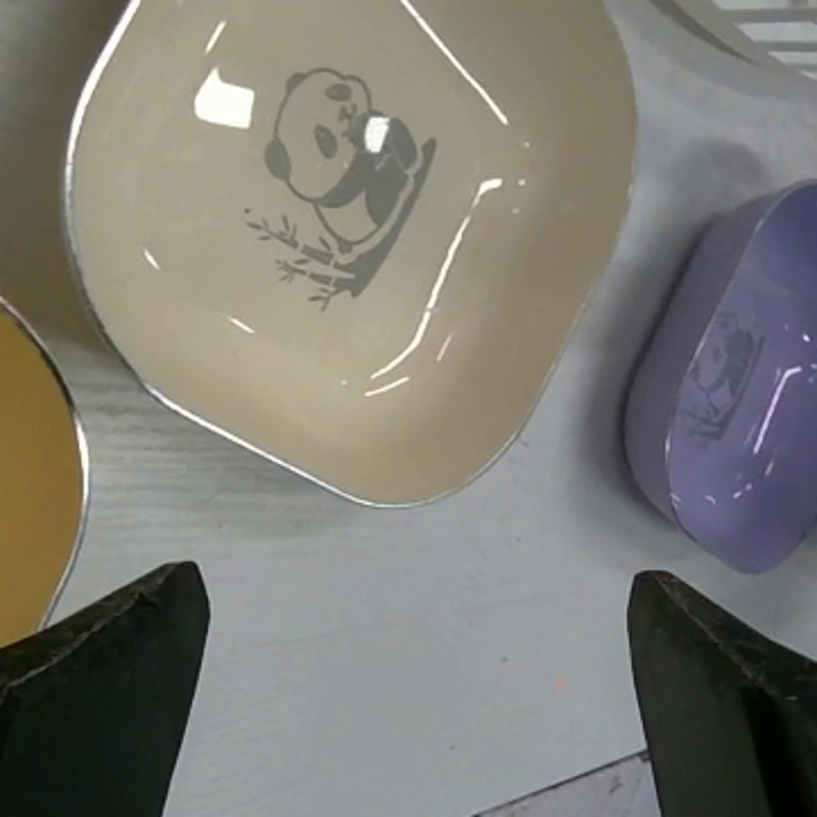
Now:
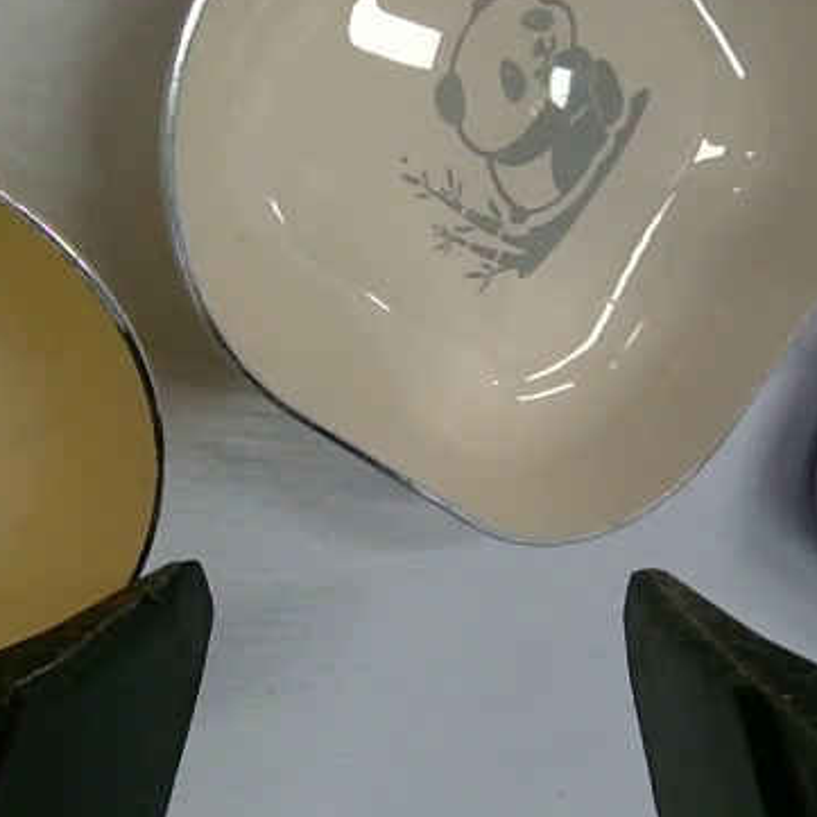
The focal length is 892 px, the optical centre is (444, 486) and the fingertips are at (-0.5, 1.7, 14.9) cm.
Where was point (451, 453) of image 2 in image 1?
[316, 444]
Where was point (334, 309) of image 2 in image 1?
[206, 335]
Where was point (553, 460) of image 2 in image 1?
[400, 441]
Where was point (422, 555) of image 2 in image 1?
[304, 536]
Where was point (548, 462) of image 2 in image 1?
[396, 444]
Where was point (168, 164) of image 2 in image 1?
[70, 227]
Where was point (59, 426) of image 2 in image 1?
out of view
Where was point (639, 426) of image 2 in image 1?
[465, 405]
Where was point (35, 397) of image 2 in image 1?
out of view
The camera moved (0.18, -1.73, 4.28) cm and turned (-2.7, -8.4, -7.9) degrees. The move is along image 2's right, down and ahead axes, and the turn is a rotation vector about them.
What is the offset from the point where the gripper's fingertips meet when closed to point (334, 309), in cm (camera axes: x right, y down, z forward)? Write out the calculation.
Same point in image 1: (206, 335)
Lens distortion: small
Without the rotation = (206, 335) rotated by (2.7, 8.4, 7.9) degrees = (365, 274)
Disparity in y = 274 - 309 = -35 px
Pixels from centre = 274 - 486 = -212 px
Depth = (focal length * move down - pixels from centre * move ahead) / disparity = (892 * (-1.73) - (-212) * 4.28) / (-35) = (-1543.16 - (-907.36)) / (-35) = -635.8 / (-35) = 18.2 cm
Right of the camera = (x - centre x) * depth / focal length = (334 - 444) * 18.2 / 892 = -2.2 cm
Down from the camera = (y - centre y) * depth / focal length = (309 - 486) * 18.2 / 892 = -3.6 cm
From the fingertips = (right, down, depth) - fingertips = (-2.2, -3.6, 18.2) - (-0.5, 1.7, 14.9) = (-1.7, -5.3, 3.3) cm
Between the fingers? no
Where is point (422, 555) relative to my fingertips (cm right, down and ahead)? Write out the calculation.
Same point in image 1: (304, 536)
Lens distortion: small
Without the rotation = (304, 536) rotated by (2.7, 8.4, 7.9) degrees = (433, 483)
Disparity in y = 483 - 555 = -72 px
Pixels from centre = 483 - 486 = -3 px
Depth = (focal length * move down - pixels from centre * move ahead) / disparity = (892 * (-1.73) - (-3) * 4.28) / (-72) = (-1543.16 - (-12.84)) / (-72) = -1530.32 / (-72) = 21.3 cm
Right of the camera = (x - centre x) * depth / focal length = (422 - 444) * 21.3 / 892 = -0.5 cm
Down from the camera = (y - centre y) * depth / focal length = (555 - 486) * 21.3 / 892 = 1.6 cm
From the fingertips = (right, down, depth) - fingertips = (-0.5, 1.6, 21.3) - (-0.5, 1.7, 14.9) = (0.0, -0.1, 6.4) cm
Between the fingers? no
